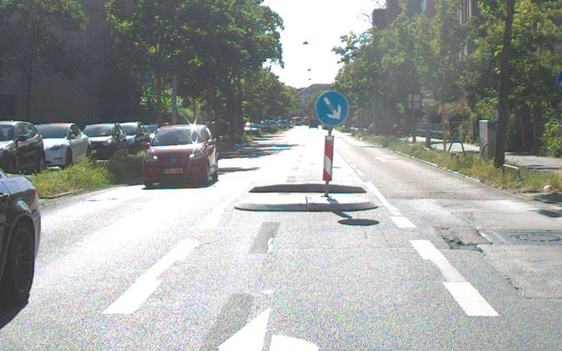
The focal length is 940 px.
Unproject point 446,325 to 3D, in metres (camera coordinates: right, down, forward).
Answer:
(1.20, 1.03, 6.94)

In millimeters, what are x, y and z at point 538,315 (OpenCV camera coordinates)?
(1975, 1016, 7305)

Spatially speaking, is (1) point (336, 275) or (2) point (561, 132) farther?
(2) point (561, 132)

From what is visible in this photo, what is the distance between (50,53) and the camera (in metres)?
60.2

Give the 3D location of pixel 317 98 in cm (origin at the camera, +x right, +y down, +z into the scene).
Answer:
(64, -129, 1638)

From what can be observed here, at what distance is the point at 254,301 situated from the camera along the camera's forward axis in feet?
26.0

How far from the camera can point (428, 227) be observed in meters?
13.0

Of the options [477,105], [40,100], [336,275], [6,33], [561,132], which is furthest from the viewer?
[40,100]

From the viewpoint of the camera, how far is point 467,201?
1823 cm

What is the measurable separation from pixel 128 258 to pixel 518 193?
458 inches

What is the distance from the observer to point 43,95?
72491mm

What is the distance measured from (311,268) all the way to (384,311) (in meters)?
2.12

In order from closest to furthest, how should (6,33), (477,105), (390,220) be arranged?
(390,220) < (477,105) < (6,33)

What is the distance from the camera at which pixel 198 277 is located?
30.1 ft

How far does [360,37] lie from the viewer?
2751 inches

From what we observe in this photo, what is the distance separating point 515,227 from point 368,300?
5.51 m

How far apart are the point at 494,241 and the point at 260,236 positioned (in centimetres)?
295

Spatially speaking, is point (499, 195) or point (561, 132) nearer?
point (499, 195)

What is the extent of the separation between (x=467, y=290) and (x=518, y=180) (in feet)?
47.0

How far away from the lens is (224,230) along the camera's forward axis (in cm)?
1293

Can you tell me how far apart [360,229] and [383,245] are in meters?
1.47

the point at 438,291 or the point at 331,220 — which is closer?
the point at 438,291

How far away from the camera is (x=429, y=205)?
16.8 m
